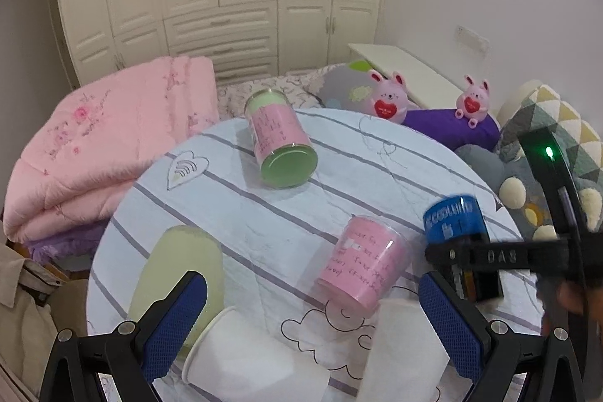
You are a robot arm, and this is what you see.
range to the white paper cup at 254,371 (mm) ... 130
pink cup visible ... yes
